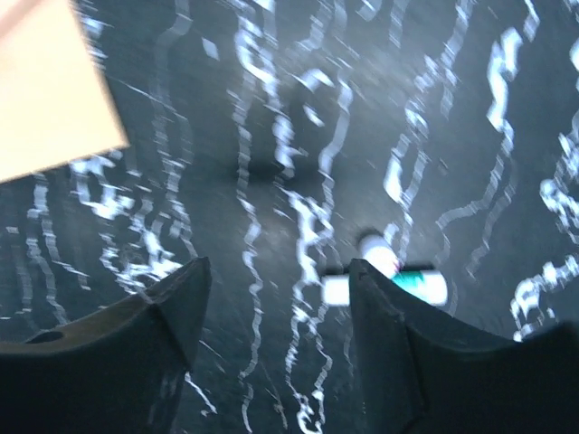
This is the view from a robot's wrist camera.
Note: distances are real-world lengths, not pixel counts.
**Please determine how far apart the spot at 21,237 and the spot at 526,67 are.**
roughly 0.331 m

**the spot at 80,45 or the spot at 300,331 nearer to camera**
the spot at 80,45

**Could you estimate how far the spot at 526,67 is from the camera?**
roughly 0.223 m

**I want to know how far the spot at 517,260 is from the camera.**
roughly 0.256 m

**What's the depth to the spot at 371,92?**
roughly 0.229 m

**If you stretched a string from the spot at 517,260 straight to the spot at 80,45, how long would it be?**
roughly 0.302 m

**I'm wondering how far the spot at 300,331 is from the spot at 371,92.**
roughly 0.165 m

